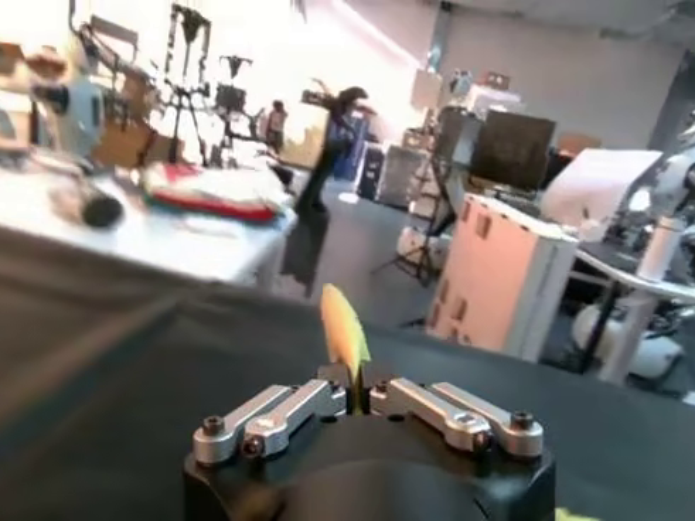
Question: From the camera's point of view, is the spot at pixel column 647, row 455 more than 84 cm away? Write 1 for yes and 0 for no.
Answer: 0

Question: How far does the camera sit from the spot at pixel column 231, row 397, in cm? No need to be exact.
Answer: 48 cm

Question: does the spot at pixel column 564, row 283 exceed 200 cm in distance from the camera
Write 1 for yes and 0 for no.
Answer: 0

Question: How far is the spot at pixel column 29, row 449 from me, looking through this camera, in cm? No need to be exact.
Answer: 36 cm

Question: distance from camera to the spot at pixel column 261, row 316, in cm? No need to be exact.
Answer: 67 cm

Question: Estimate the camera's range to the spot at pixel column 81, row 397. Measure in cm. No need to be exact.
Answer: 43 cm

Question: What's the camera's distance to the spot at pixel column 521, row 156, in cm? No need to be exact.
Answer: 221 cm

